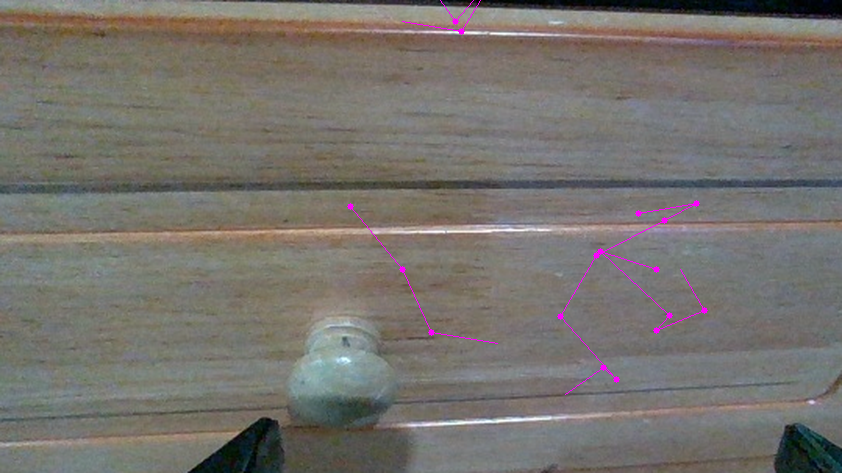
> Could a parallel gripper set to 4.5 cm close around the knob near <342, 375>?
yep
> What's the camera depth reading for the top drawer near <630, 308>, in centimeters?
roughly 15 cm
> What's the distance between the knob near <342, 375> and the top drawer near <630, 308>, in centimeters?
roughly 7 cm
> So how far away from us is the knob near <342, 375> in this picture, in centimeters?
roughly 13 cm
